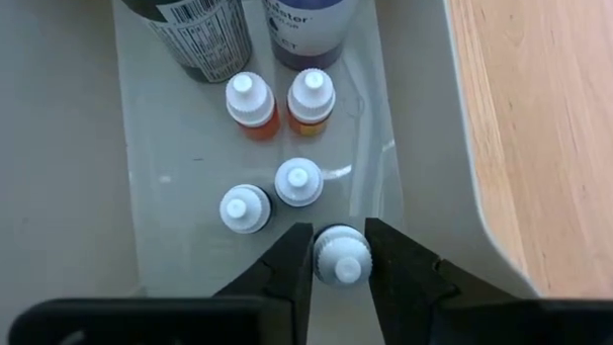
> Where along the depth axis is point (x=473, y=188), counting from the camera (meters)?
0.100 m
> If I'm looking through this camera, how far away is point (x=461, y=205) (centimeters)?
10.8 cm
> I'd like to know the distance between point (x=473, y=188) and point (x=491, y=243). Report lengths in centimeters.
1.7 cm
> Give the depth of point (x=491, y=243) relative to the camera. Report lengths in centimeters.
9.5 cm
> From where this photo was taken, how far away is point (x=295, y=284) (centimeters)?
6.4 cm
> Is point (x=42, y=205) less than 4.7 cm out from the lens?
no
